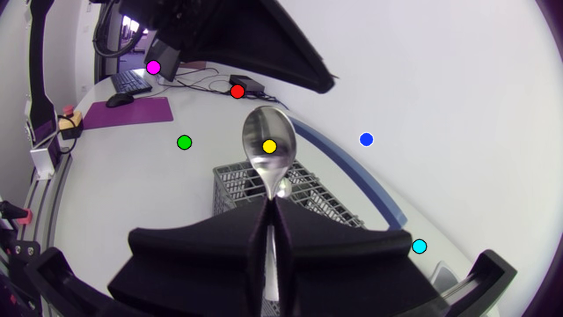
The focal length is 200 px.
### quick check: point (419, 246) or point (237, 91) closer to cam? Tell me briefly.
Point (419, 246).

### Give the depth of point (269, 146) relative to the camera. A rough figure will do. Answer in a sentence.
That's 11cm.

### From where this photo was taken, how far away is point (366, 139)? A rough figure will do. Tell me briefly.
About 66cm.

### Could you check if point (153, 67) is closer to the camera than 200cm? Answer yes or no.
yes

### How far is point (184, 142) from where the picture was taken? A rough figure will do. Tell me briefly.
Approximately 52cm.

